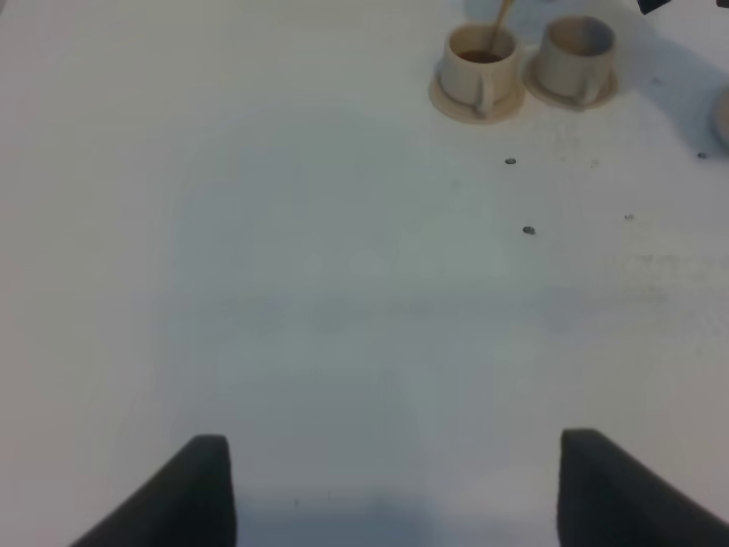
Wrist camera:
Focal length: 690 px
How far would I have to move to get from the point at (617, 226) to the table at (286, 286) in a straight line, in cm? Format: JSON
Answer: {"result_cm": 18.4}
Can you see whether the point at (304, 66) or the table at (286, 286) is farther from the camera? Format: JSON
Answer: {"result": "point at (304, 66)"}
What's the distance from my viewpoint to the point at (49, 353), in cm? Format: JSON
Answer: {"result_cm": 32.4}
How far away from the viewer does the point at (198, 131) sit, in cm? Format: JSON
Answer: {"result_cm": 41.0}
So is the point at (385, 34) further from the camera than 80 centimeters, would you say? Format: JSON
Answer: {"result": false}
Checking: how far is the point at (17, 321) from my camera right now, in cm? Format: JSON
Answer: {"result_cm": 33.2}
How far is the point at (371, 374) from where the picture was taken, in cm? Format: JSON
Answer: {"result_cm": 32.4}
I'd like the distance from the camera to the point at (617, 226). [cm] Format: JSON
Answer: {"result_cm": 38.2}
